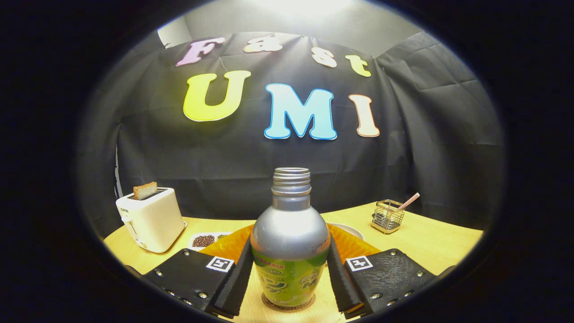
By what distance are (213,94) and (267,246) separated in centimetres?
63.4

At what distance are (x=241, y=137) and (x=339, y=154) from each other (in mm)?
411

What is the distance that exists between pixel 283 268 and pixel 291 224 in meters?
0.041

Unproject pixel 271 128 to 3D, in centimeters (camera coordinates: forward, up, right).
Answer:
(53.0, 16.4, -7.5)

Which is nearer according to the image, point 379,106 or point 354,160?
point 354,160

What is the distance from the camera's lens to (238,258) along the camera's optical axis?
78mm

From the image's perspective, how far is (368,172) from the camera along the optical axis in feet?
2.215

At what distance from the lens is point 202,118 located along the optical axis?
45.8cm

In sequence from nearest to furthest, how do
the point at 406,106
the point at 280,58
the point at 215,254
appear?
the point at 215,254
the point at 280,58
the point at 406,106

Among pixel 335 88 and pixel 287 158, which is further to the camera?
pixel 335 88

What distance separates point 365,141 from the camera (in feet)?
2.198

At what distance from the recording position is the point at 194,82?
0.437 m

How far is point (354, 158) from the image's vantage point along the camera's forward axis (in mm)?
643

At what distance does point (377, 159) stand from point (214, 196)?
31.27 inches

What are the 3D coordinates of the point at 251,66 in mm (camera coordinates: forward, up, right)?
(512, 539, -186)

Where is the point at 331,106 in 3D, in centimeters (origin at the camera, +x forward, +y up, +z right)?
(61.4, 32.7, 18.7)

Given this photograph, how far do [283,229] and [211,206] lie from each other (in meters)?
0.504

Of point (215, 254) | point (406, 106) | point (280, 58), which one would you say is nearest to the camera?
point (215, 254)

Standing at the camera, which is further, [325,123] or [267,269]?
[325,123]

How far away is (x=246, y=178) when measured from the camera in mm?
514

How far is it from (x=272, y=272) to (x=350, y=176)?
24.56 inches

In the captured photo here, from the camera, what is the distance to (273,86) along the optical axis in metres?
0.533

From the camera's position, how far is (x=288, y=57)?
1.836 ft
